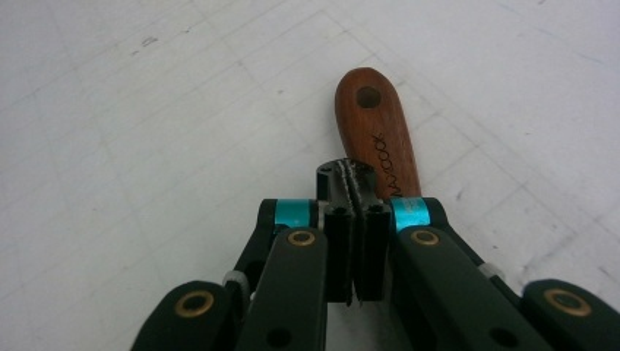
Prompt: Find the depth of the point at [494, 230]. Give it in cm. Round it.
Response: 10cm

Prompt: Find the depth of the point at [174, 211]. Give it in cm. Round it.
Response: 12cm

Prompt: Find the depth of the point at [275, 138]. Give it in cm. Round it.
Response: 13cm

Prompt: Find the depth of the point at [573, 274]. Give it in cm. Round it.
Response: 9cm

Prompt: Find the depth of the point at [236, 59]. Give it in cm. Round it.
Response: 15cm

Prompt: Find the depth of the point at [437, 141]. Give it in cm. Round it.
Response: 12cm

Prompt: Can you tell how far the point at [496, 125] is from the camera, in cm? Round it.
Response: 11cm

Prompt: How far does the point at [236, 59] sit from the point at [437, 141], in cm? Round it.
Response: 10cm

